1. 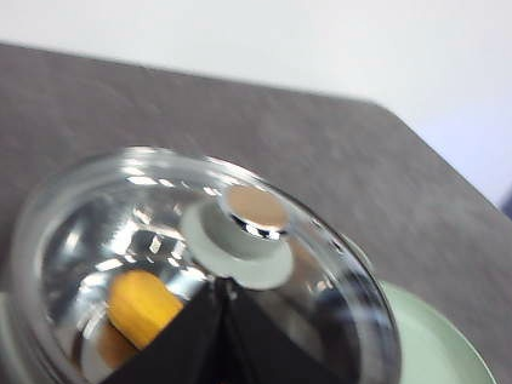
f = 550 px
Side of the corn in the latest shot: left.
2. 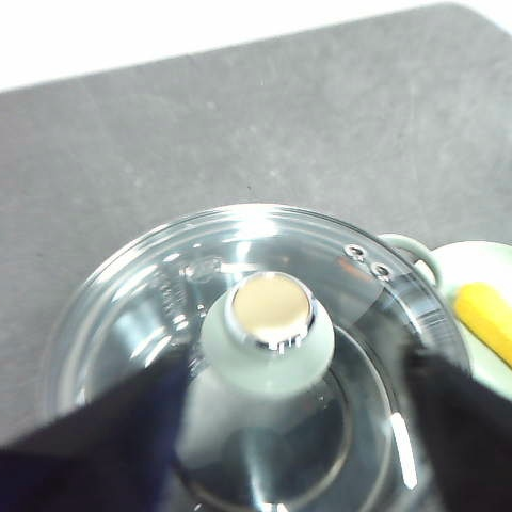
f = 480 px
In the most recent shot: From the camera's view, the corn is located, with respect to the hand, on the right.
